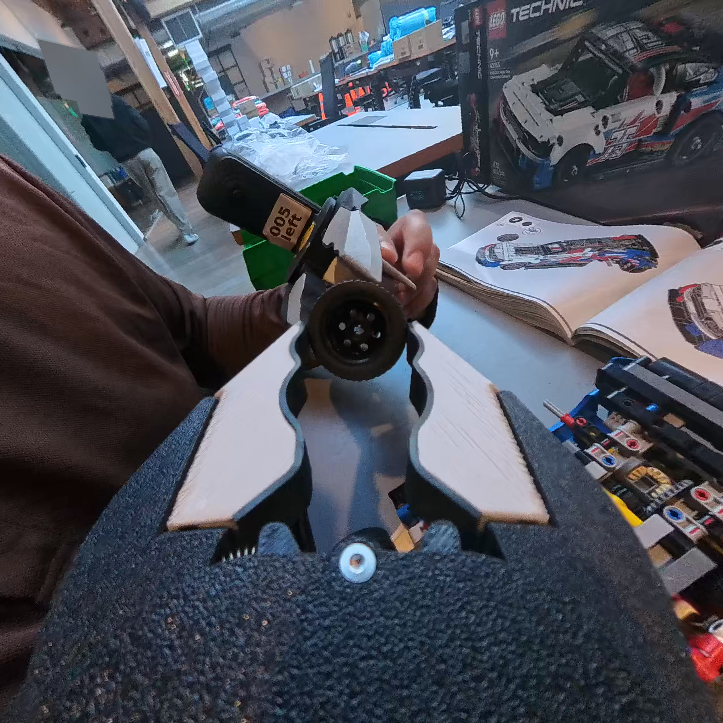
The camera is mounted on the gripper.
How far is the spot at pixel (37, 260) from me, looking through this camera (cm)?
21.8 cm
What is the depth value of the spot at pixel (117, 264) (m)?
0.282 m
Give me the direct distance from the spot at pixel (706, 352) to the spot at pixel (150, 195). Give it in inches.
181.3 in
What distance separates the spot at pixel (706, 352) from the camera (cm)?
25.3 cm
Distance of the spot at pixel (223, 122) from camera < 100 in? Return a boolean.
False
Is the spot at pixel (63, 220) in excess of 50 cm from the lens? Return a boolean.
False
